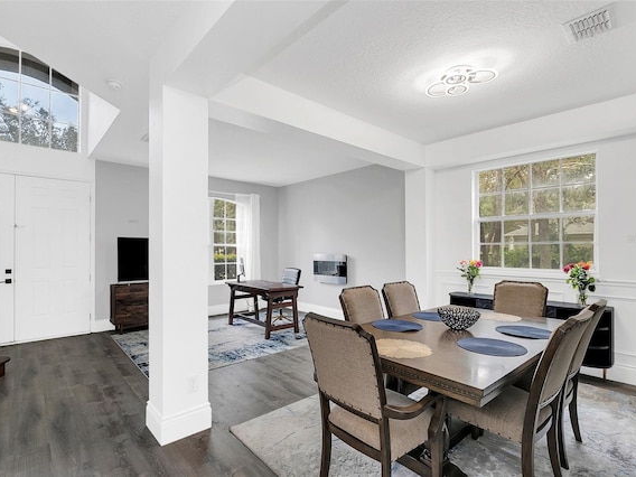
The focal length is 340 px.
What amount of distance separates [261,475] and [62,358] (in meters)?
3.33

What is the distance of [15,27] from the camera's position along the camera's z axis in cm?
214

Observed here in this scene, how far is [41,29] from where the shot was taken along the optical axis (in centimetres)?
216

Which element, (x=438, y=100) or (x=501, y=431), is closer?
(x=501, y=431)

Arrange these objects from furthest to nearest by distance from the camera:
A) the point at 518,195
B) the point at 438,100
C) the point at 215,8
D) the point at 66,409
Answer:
the point at 518,195 → the point at 438,100 → the point at 66,409 → the point at 215,8

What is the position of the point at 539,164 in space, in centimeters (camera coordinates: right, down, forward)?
(264, -89, 410)

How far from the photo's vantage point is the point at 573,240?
380 centimetres

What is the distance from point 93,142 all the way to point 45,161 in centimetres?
79

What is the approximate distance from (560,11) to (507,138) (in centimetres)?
206

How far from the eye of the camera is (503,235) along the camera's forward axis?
4.35 metres

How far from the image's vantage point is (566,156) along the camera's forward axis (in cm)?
384

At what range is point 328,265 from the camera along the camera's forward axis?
20.8ft

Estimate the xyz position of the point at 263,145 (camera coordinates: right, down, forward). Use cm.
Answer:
(-74, -126, 451)

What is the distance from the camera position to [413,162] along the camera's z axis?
451cm

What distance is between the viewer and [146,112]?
11.2ft

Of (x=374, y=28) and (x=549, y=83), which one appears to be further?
(x=549, y=83)

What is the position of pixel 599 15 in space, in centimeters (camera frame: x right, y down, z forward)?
(170, -135, 207)

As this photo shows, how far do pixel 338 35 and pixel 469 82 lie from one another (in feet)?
4.29

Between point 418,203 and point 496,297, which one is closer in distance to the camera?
point 496,297

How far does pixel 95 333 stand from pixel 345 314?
4394 mm

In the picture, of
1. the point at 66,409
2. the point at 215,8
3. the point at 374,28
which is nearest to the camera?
the point at 215,8

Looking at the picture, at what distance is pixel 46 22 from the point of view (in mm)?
2094

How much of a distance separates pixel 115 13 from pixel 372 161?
10.00 ft
